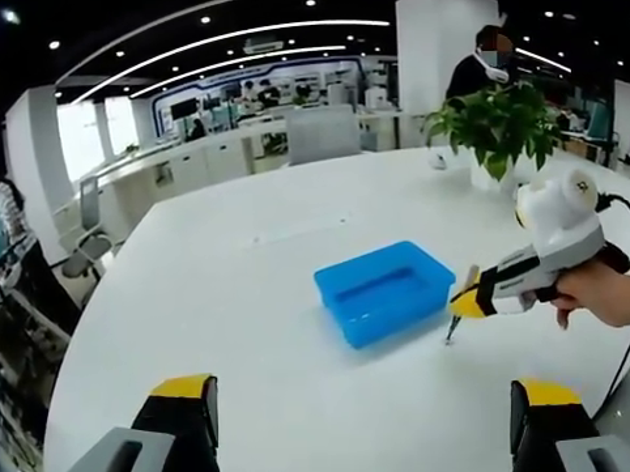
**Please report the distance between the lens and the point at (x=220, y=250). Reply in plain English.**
Estimated at 60.2 cm.

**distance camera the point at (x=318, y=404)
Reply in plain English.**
26.6 cm or so.

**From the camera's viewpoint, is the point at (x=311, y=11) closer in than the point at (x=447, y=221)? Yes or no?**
no

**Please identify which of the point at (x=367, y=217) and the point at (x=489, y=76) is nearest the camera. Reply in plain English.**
The closer one is the point at (x=367, y=217).

